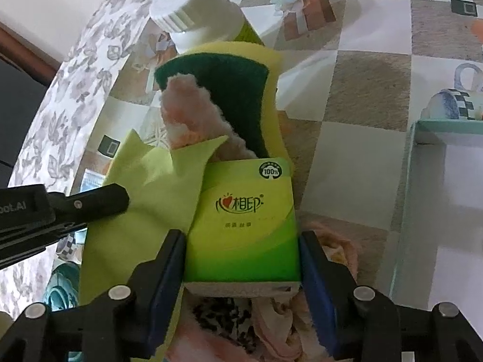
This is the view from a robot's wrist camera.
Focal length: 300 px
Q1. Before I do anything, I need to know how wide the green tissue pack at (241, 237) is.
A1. 4.4 centimetres

